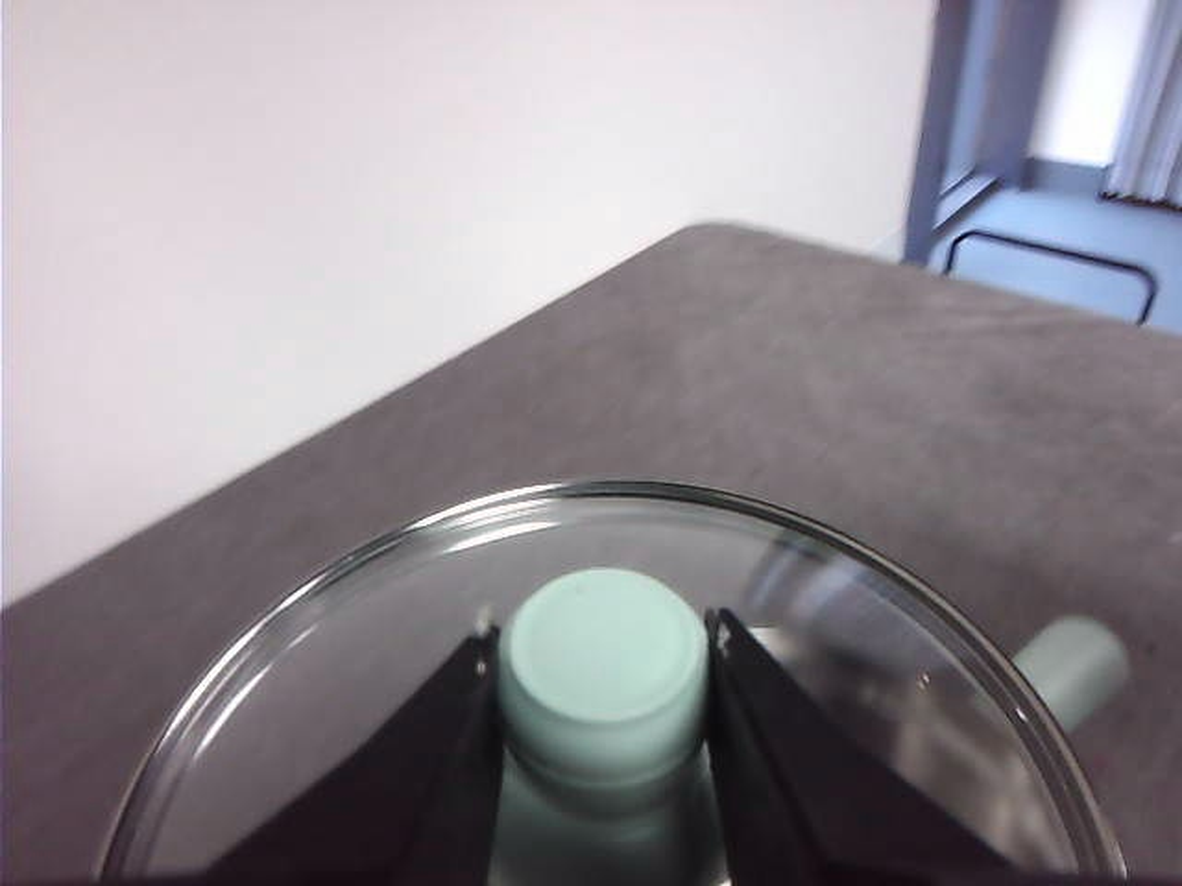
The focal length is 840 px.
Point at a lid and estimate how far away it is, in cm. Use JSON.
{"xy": [900, 669], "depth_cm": 16.8}
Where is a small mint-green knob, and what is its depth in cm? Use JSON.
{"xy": [601, 683], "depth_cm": 10.6}
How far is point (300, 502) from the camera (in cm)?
56.6
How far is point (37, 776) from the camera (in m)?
0.408
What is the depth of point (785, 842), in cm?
7.5
